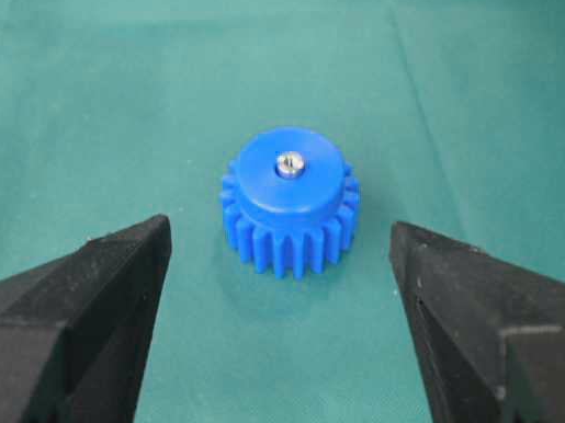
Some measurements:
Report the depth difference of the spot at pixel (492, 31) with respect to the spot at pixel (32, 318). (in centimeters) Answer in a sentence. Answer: Relative to the camera, the spot at pixel (492, 31) is deeper than the spot at pixel (32, 318) by 33.5 cm.
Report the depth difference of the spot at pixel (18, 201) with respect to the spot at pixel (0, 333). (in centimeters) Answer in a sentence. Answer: Relative to the camera, the spot at pixel (18, 201) is deeper than the spot at pixel (0, 333) by 26.9 cm.
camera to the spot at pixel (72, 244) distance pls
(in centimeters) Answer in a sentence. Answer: Relative to the camera, the spot at pixel (72, 244) sits at a depth of 34.6 cm.
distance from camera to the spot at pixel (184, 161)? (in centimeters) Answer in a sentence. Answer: The distance from the camera to the spot at pixel (184, 161) is 37.6 cm.
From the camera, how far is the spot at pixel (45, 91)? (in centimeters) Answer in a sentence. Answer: In this image, the depth of the spot at pixel (45, 91) is roughly 40.7 cm.
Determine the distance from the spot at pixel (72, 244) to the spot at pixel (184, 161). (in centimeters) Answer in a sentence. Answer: The real-world distance between the spot at pixel (72, 244) and the spot at pixel (184, 161) is approximately 7.2 cm.
